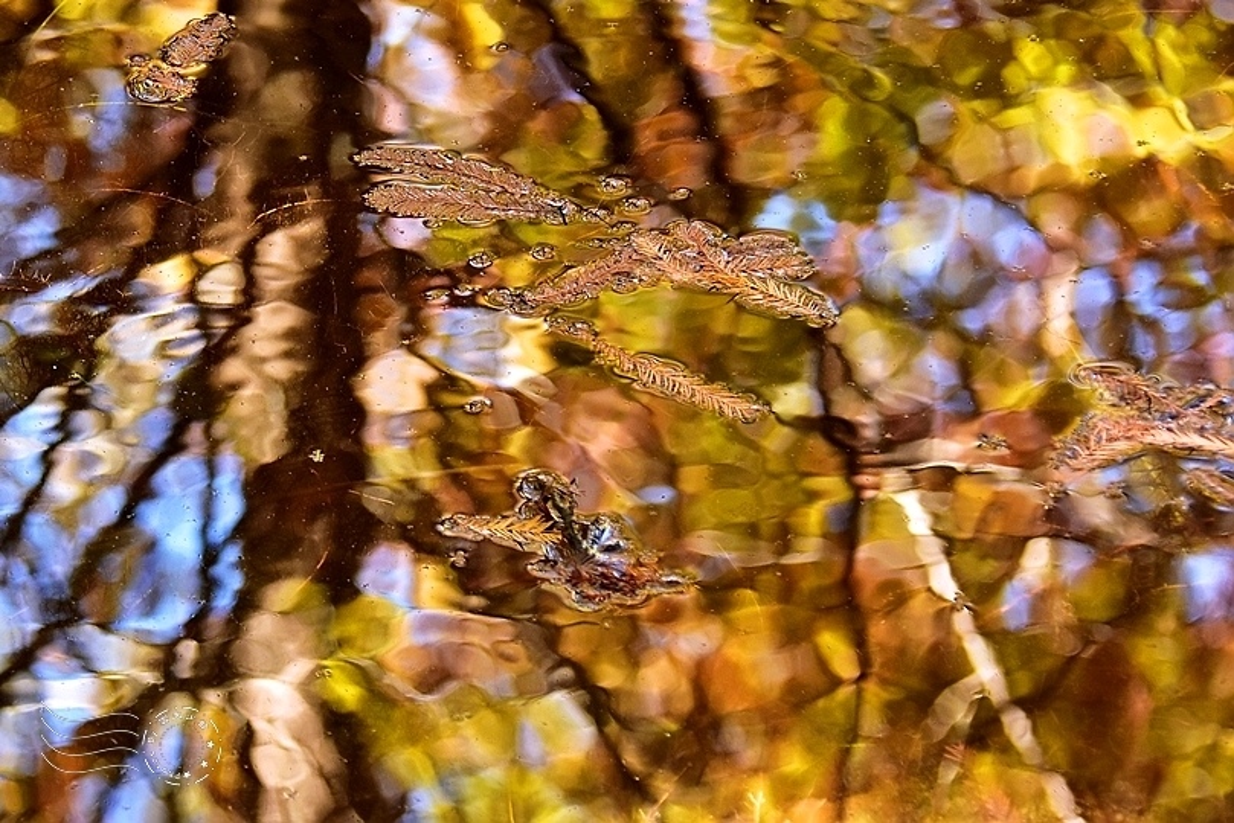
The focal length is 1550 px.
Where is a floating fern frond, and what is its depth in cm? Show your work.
Position in the image: (459, 188)
Opposite edges: (353, 160), (581, 209)
Size in the image = √((581 - 353)² + (209 - 160)²) = 233 px
Physical size ≈ 9.3 cm
Depth = focal length · physical size / size in the image = 1550 · 9.3 / 233 = 61.9 cm
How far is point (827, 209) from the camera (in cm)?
61.2
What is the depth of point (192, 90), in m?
0.631
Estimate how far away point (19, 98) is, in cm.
62.6
